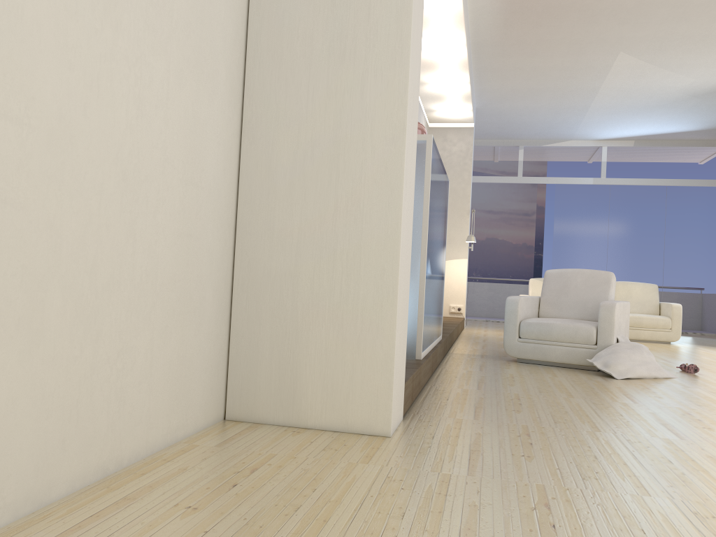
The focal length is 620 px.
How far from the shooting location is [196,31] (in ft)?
7.41

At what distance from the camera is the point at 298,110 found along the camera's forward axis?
2.63 meters

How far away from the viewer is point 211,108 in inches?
94.6

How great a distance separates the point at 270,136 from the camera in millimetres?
2647

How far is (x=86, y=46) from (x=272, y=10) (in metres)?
1.19

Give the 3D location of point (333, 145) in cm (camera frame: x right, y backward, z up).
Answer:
(-10, -259, 51)

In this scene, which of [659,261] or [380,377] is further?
[659,261]

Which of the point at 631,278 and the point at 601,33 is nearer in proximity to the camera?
the point at 601,33

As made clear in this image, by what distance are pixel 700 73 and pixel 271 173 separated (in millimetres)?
7570

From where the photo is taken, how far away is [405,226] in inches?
103

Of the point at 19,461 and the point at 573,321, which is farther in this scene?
the point at 573,321

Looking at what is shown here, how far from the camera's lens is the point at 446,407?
3.19 metres

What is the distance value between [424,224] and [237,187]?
1.48 metres

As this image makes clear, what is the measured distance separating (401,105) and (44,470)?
1.80m

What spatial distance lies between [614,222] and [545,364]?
24.5ft

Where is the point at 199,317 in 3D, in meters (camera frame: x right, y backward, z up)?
(-0.61, -2.39, -0.19)

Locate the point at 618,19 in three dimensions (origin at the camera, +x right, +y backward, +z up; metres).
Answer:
(2.79, -6.63, 2.67)

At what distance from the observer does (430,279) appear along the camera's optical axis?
4151mm

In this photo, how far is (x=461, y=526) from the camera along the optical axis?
1599 mm

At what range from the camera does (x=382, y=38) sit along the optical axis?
101 inches

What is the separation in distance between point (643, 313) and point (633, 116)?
3.33 metres

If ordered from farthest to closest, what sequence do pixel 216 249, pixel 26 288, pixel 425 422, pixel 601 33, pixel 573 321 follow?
pixel 601 33 → pixel 573 321 → pixel 425 422 → pixel 216 249 → pixel 26 288

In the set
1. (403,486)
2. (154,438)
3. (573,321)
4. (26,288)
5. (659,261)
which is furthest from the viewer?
(659,261)
